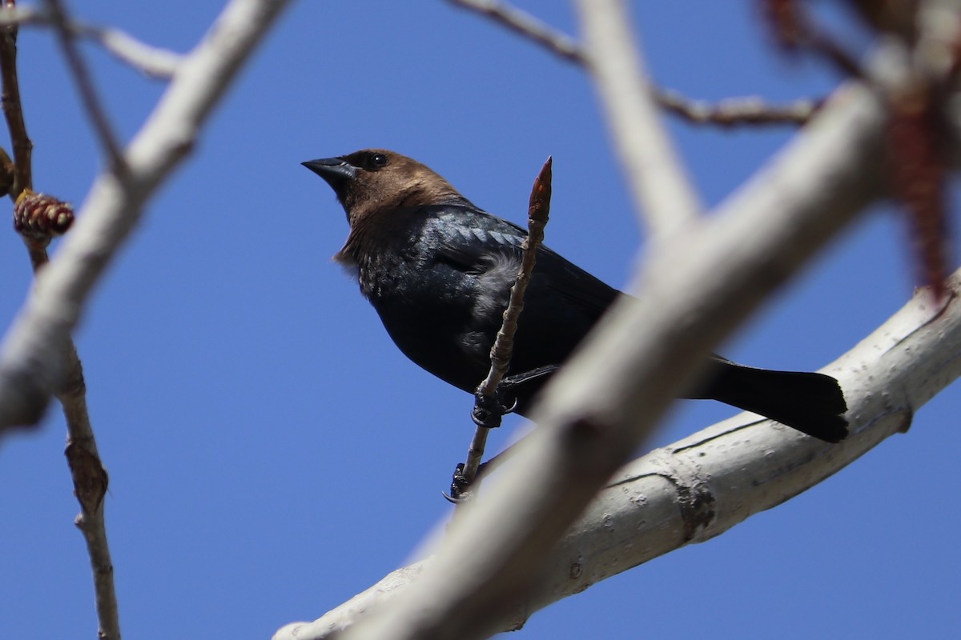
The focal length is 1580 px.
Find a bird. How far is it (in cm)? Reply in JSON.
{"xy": [475, 279], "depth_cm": 51.7}
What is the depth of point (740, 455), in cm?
47.6
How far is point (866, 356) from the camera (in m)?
0.494
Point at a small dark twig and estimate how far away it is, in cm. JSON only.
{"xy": [506, 329], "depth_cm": 41.6}
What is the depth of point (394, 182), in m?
0.612
